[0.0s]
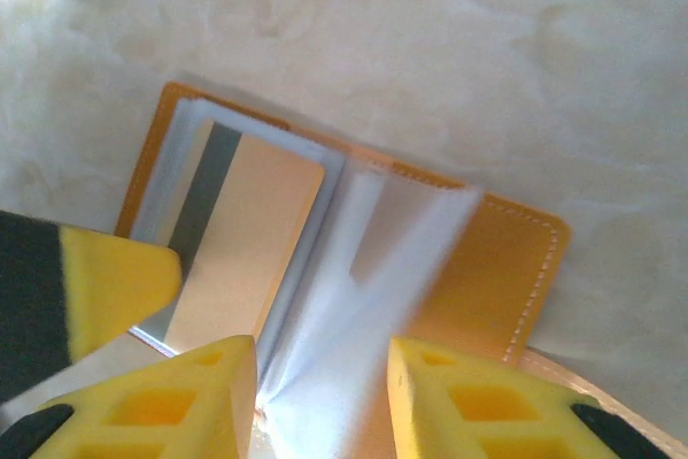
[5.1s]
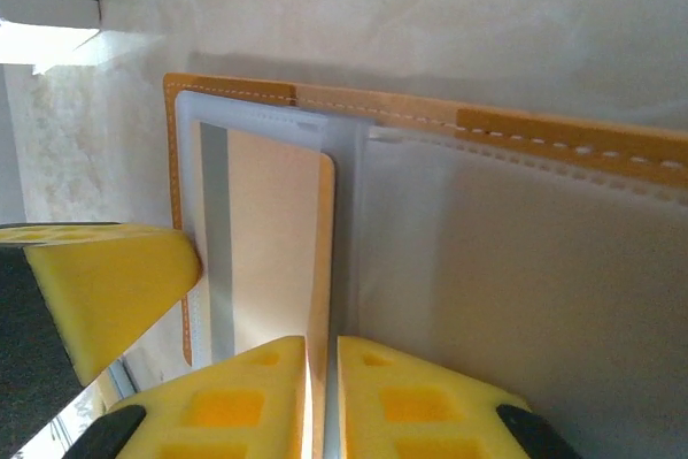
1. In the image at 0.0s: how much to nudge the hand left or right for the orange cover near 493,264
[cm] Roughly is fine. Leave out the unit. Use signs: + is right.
5
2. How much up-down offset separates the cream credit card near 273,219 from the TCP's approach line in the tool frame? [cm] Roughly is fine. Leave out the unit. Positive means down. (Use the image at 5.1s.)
-2
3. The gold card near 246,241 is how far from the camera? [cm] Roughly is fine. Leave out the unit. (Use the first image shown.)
17
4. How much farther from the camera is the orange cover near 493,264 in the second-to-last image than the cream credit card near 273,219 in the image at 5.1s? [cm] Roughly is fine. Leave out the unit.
3
